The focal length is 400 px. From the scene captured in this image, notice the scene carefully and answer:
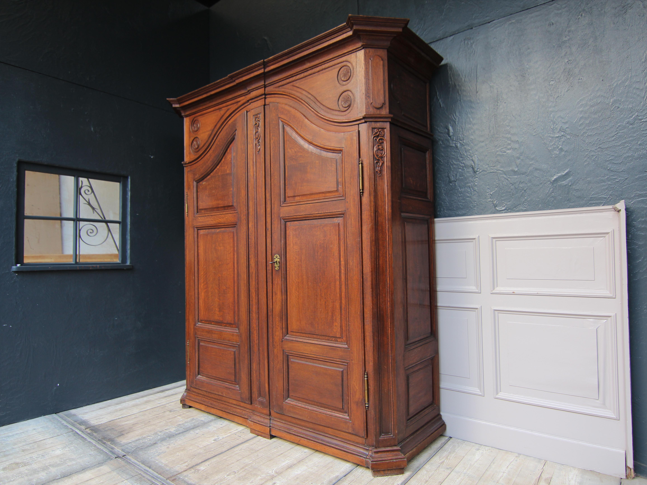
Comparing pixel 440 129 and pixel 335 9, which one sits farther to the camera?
pixel 335 9

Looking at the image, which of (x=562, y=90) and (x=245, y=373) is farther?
(x=245, y=373)

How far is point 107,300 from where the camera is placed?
10.6 ft

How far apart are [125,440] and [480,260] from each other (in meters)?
2.45

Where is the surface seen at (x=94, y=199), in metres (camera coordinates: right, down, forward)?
(-1.85, -0.35, 3.26)

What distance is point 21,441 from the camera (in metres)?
2.51

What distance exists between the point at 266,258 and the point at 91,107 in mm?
2007

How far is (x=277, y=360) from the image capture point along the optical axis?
8.08ft

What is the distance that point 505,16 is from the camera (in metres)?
2.35

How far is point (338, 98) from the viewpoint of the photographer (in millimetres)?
2226

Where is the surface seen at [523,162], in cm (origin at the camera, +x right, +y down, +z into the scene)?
(115, -46, 229)

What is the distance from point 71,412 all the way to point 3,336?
2.39 ft

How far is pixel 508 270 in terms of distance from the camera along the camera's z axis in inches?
90.7

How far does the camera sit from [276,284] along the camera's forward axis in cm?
248

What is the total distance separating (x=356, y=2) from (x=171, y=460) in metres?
3.29

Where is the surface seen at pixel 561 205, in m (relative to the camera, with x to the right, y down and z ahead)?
(1.30, -0.20, 2.17)

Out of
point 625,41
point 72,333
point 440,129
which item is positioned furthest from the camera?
point 72,333

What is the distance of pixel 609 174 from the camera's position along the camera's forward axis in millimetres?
2048

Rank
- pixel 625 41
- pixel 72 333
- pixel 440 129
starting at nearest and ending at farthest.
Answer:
pixel 625 41, pixel 440 129, pixel 72 333

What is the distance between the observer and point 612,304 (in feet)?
6.57

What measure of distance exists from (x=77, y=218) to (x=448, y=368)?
296 centimetres

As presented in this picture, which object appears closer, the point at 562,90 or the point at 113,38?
the point at 562,90

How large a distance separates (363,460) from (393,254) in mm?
1087
